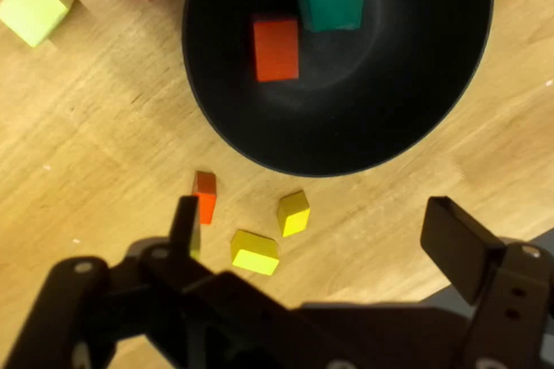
**Knock the yellow brick at <293, 210> into the orange-red block at <205, 180>: which way does the orange-red block at <205, 180> go on camera, right or left?
A) right
B) left**
B) left

**When a scanner sweeps this picture from top to bottom, does it reach the yellow block at <255, 257> earlier than the red block at <276, 33>?
A) yes
B) no**
B) no

**Which direction, left or right, is a sideways-moving arm going if it passes over the orange-red block at <205, 180> before the yellow brick at <293, 210>?
A) left
B) right**
B) right

**In a top-to-bottom list of what's in the photo, would the yellow block at <255, 257> be placed ahead of the orange-red block at <205, 180>?
A) yes
B) no**
B) no

**If you rotated this photo by 180 degrees, would the yellow brick at <293, 210> be the higher of the two, compared with the red block at <276, 33>?
A) no
B) yes**
B) yes

